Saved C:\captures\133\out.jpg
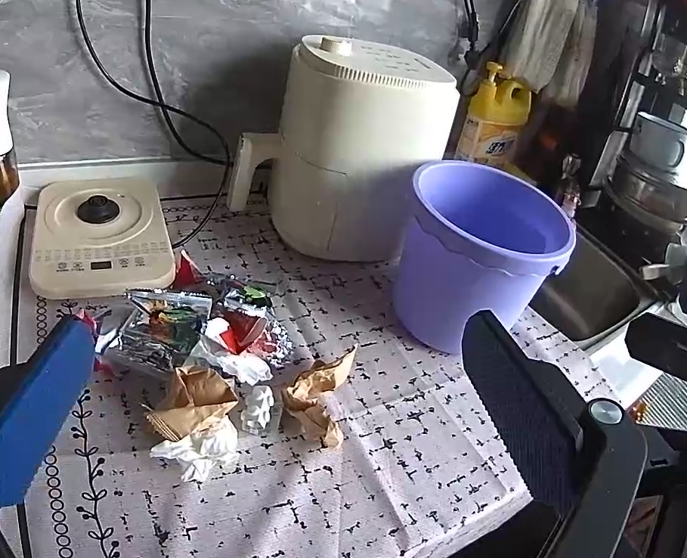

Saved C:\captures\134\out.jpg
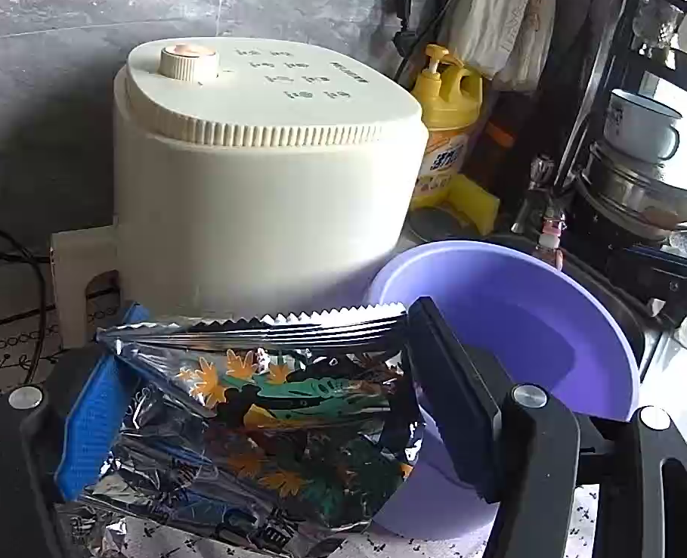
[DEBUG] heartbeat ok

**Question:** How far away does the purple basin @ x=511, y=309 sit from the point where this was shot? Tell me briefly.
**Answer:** Roughly 36.3 cm.

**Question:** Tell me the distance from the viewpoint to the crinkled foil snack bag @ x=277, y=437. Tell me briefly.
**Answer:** Somewhere near 11.0 cm.

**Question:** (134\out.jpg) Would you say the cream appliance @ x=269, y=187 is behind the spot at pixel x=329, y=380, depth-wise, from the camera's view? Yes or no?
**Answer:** Yes

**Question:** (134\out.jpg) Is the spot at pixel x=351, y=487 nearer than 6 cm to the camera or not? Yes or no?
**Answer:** No

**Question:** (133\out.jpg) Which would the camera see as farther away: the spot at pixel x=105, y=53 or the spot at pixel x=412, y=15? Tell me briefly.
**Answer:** The spot at pixel x=412, y=15.

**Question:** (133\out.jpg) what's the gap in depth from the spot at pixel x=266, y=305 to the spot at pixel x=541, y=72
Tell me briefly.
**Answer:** Approximately 30.6 cm.

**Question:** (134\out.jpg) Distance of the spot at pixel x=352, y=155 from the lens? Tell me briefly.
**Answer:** The camera is 24.4 cm from the spot at pixel x=352, y=155.

